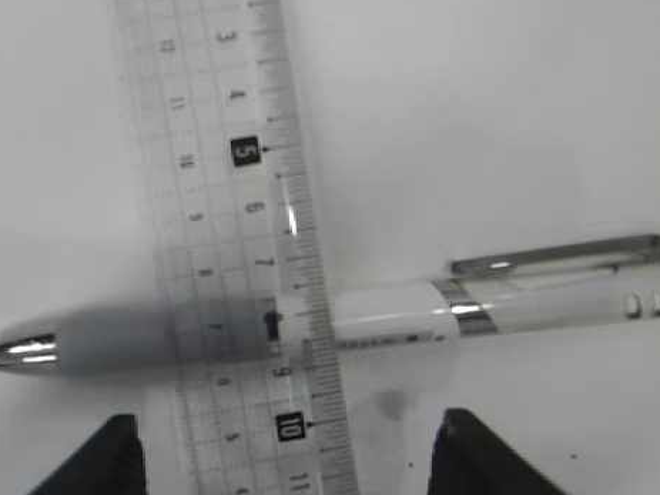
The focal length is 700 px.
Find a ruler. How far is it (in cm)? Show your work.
Position in the image: (205, 54)
Edge pixels: (170, 323), (327, 298)
Span in the image = √((327 − 170)² + (323 − 298)²) = 159 px
True span ≈ 3.0 cm
Distance from the camera = focal length × true span / span in the image = 700 × 3.0 / 159 = 13.2 cm
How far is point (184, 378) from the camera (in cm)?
13.1
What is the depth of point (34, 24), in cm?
12.8
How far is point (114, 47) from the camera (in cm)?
12.9
